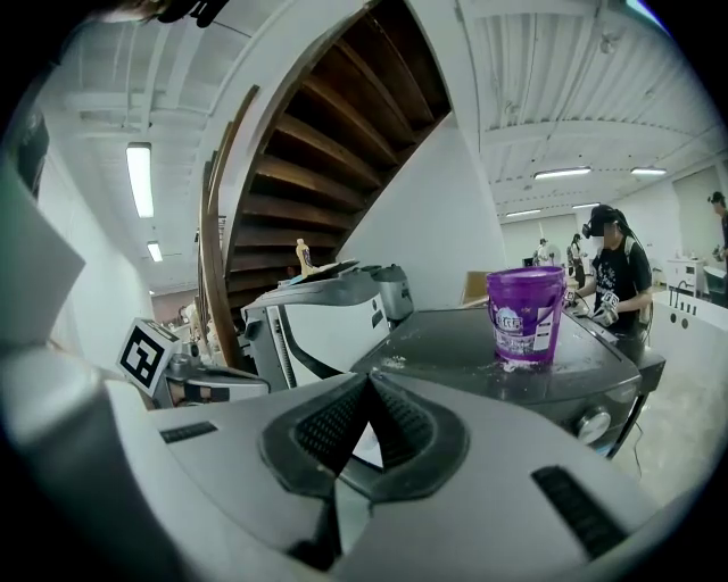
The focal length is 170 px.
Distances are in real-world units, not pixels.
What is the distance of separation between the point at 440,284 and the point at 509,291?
1355 mm

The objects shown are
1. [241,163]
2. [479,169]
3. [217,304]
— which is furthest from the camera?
[479,169]

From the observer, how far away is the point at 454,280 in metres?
1.479

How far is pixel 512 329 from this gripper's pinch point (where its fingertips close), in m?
0.318

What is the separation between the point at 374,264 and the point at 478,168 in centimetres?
145.8

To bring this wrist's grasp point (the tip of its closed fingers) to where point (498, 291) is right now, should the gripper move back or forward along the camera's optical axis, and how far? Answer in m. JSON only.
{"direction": "forward", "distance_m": 0.174}

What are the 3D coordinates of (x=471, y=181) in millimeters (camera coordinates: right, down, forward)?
(930, -976, 1270)

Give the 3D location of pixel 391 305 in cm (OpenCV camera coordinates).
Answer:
(17.4, 12.4, 127.9)

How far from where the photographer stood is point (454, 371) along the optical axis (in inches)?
11.87

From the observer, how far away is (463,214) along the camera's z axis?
1.348 metres

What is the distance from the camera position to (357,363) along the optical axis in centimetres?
40.7

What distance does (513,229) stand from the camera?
168.57 inches

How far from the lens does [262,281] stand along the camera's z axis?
4.988 feet

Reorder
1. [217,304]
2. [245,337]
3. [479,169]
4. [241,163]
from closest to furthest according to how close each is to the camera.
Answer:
1. [245,337]
2. [241,163]
3. [217,304]
4. [479,169]

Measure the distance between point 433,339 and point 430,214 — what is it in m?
1.368

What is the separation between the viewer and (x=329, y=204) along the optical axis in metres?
1.466

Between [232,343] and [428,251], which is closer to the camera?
[232,343]

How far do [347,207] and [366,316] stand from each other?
133.4 cm

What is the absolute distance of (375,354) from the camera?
0.441 metres

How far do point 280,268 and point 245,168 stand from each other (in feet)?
3.386

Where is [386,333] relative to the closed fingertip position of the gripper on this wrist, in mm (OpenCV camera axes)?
(96, 177, 752)

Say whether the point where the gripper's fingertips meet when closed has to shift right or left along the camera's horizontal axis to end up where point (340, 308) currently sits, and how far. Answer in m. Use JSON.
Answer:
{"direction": "left", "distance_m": 0.094}

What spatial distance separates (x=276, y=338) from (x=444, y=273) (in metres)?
1.424

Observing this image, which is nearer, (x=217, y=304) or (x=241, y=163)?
(x=241, y=163)

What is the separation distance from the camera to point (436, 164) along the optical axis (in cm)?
136.7

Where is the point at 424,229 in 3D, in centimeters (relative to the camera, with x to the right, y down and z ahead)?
(52.6, -56.2, 152.2)
